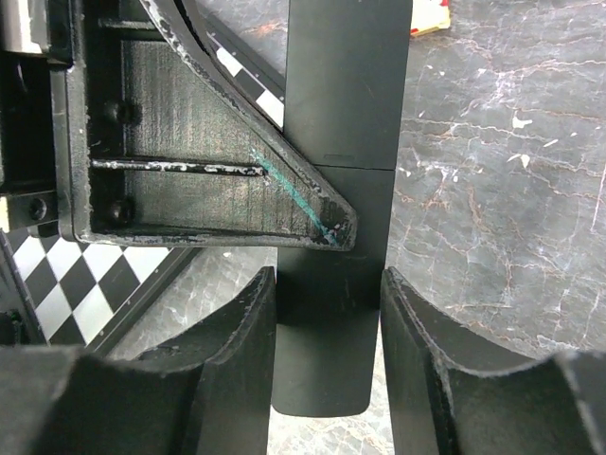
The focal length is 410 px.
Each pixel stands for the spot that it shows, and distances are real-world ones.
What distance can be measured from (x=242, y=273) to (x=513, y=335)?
0.624 feet

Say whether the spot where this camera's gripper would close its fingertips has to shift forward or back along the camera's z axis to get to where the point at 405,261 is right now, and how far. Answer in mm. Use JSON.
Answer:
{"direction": "forward", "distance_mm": 110}

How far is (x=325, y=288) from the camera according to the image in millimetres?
138

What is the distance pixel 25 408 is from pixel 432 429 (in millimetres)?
51

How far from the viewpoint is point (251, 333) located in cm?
9.1

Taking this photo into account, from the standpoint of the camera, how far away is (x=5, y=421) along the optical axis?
0.033 m

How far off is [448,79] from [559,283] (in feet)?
0.494

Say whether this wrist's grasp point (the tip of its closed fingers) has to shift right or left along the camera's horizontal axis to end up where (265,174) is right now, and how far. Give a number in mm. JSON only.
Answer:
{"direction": "left", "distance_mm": 22}

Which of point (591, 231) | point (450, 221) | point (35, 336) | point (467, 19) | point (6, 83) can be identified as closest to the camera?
point (6, 83)

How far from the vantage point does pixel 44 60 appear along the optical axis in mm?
117

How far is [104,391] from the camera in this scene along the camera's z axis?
0.038 meters

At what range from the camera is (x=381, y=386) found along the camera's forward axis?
24.9 centimetres

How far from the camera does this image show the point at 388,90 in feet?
0.405

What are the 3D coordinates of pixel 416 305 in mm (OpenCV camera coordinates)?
(29, 20, 103)

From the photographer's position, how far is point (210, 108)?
125 millimetres

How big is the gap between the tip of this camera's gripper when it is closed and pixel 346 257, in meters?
0.016

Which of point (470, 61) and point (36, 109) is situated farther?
point (470, 61)

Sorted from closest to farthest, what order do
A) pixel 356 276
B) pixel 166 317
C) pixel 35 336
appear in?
pixel 356 276, pixel 166 317, pixel 35 336

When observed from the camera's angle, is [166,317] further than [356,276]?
Yes

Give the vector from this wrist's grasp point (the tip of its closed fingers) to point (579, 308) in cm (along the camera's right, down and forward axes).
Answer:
(13.9, 2.7, 6.0)

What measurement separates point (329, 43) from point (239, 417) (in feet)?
0.336

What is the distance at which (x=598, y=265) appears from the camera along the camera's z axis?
209mm

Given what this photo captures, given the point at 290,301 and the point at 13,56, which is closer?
the point at 13,56

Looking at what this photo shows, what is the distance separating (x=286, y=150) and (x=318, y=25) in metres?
0.038

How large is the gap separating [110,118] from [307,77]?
0.058 m

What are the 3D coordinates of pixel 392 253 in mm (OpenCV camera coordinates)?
(59, 17, 264)

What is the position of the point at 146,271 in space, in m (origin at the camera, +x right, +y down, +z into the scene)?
(-0.122, 0.035, 0.331)
